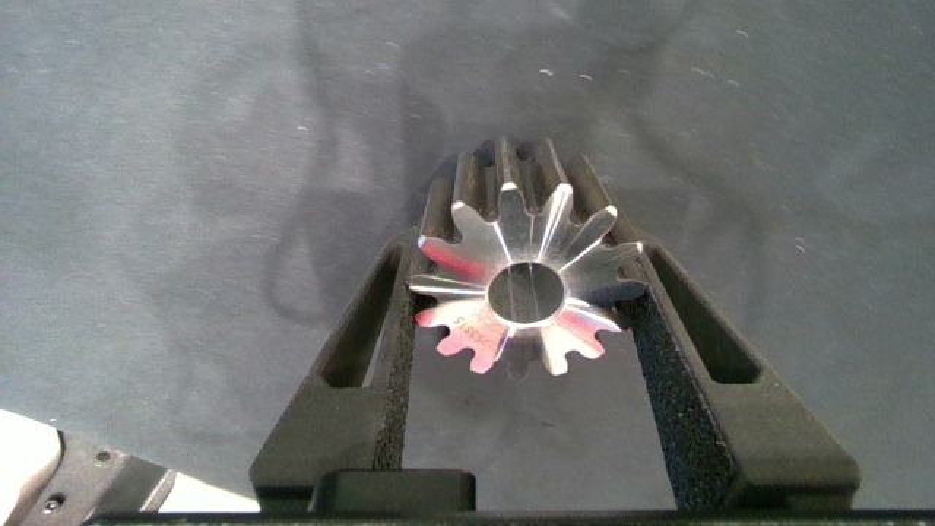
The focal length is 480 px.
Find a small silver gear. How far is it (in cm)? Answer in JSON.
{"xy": [528, 260], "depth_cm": 9.8}
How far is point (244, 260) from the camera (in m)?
0.141
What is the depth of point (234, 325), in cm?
15.5
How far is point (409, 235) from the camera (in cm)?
12.1
